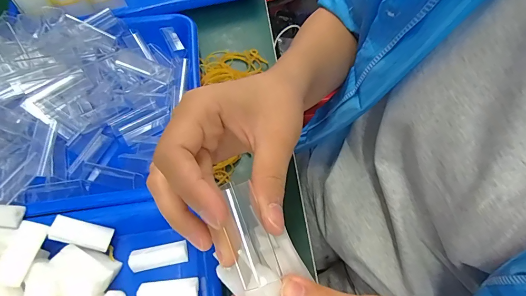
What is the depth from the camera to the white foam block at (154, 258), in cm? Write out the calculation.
Opposite edges: (127, 263), (187, 250)
True size parallel to the image plane ≈ 5.2 cm
Size in the image = √((187 − 127)² + (263 − 250)²) = 61 px
Focal length ≈ 330 px
Depth = focal length × true size ÷ size in the image = 330 × 5.2 ÷ 61 = 28.1 cm
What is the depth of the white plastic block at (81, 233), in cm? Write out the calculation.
Opposite edges: (50, 226), (110, 242)
True size parallel to the image plane ≈ 5.1 cm
Size in the image = √((110 − 50)² + (242 − 226)²) = 62 px
Depth = focal length × true size ÷ size in the image = 330 × 5.1 ÷ 62 = 27.1 cm
